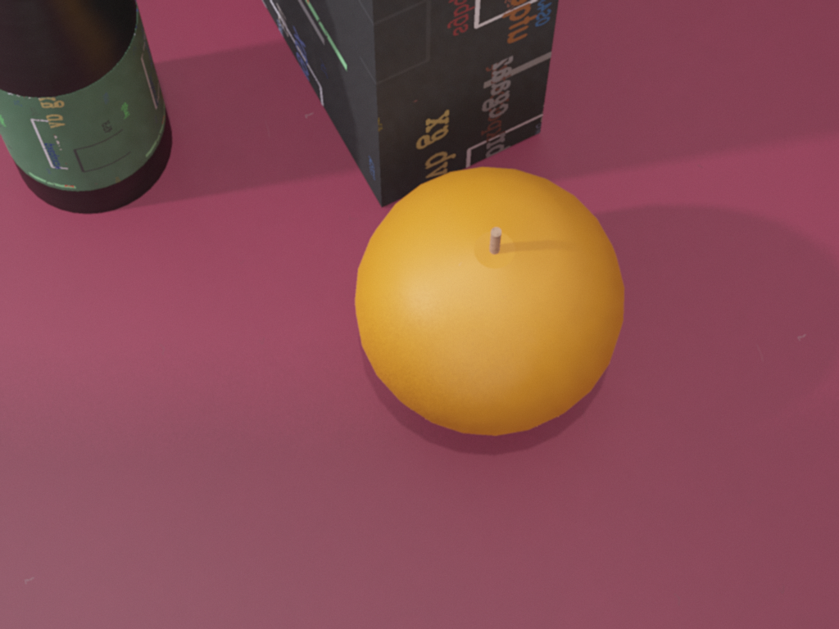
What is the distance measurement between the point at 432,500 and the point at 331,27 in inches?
5.01

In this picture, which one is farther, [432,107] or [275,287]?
[275,287]

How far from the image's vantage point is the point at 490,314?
406mm

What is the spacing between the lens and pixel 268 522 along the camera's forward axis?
0.450 m

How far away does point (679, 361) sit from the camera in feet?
1.533

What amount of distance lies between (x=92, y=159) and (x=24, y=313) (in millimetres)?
50

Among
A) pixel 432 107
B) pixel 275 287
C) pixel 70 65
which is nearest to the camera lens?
pixel 70 65

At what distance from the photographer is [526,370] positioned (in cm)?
41.0

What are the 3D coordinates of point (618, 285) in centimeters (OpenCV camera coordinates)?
(5.0, -0.7, 42.7)

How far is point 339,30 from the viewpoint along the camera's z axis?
0.430 meters

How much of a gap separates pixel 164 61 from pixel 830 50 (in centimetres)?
19.8

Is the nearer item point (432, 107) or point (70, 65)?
point (70, 65)

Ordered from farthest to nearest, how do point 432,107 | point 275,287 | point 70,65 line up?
point 275,287, point 432,107, point 70,65

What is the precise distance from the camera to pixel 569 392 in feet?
1.384

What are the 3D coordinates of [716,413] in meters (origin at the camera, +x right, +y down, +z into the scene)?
(0.081, 0.027, 0.462)

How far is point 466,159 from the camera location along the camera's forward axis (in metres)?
0.484

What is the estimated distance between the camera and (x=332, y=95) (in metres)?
0.477

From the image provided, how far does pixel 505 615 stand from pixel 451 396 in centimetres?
6.4

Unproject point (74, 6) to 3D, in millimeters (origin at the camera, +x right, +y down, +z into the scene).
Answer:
(-82, -74, 405)

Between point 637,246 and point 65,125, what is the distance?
0.162 m

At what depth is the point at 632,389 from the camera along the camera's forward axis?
46.4cm

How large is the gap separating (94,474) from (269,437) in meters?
0.048
